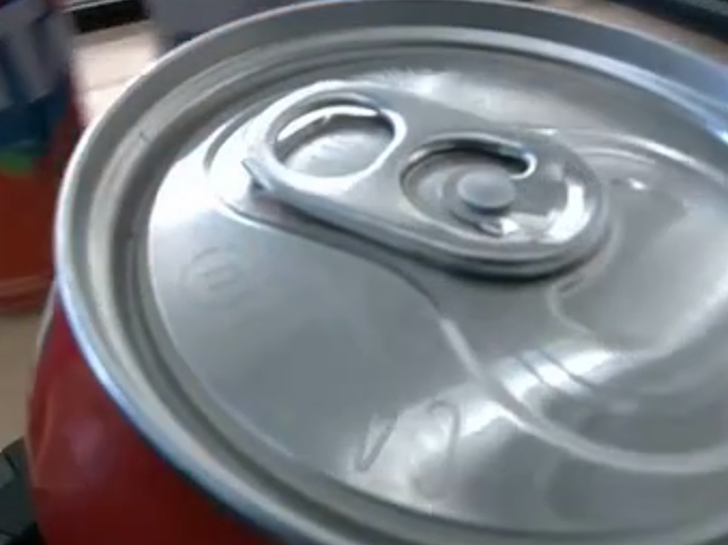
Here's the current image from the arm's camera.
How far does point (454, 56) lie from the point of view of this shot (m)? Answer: 0.098 meters
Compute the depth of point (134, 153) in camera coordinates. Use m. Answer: 0.075 meters
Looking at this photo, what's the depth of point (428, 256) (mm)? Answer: 70 millimeters
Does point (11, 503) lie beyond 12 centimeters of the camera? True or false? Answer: False
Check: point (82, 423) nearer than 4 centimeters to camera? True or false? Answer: False
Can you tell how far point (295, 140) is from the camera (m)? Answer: 0.081 meters
